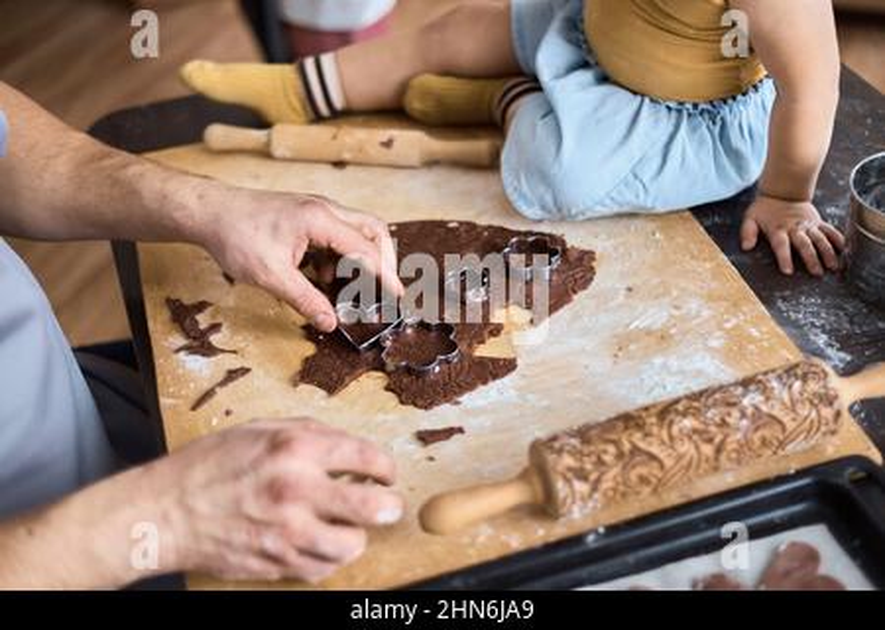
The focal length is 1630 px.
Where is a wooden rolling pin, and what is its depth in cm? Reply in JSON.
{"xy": [353, 144], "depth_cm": 160.1}
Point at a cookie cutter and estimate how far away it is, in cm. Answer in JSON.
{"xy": [427, 365], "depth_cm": 134.7}
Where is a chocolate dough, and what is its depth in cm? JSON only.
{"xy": [469, 335], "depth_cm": 137.9}
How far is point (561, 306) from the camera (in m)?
1.40
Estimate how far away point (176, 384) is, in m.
1.34
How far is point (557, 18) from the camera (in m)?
1.65
